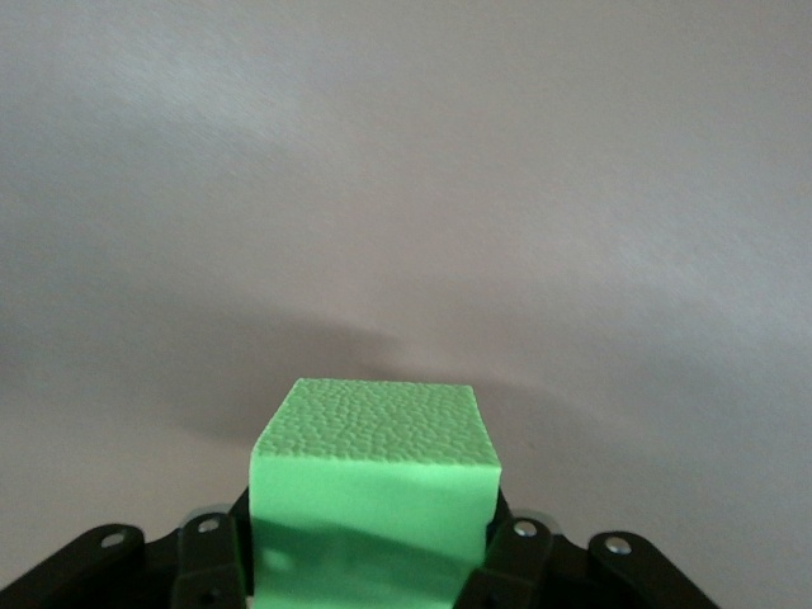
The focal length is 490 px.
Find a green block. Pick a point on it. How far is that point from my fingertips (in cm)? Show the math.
Where the fingertips would meet: at (379, 495), depth ≈ 16.4 cm
Green block: at (373, 485), depth ≈ 11.3 cm
Forward = object depth − fingertip depth = 11.3 − 16.4 = -5.1 cm
Right of the fingertips ≈ 0.2 cm
Down from the fingertips ≈ -2.2 cm
Total distance = √(forward² + right² + down²) = √((-5.1)² + 0.2² + (-2.2)²) = 5.6 cm
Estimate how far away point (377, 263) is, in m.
0.221
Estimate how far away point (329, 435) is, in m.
0.125
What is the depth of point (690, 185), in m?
0.212
